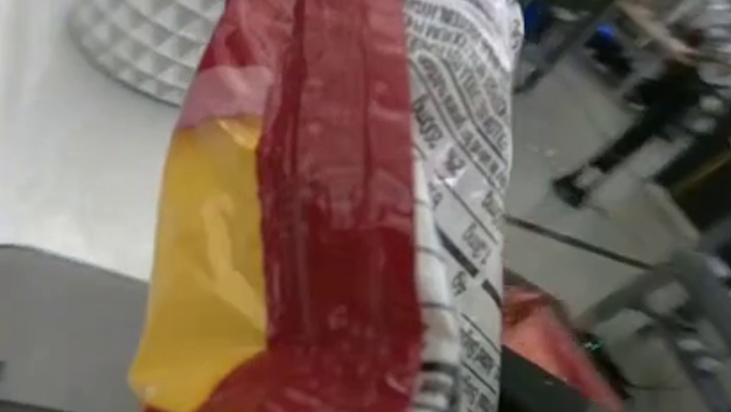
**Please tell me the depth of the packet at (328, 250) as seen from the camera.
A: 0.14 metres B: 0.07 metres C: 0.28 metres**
B

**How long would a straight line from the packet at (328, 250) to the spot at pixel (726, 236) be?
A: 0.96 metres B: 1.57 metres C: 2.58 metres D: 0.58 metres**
C

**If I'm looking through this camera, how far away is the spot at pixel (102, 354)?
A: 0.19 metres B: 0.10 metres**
A

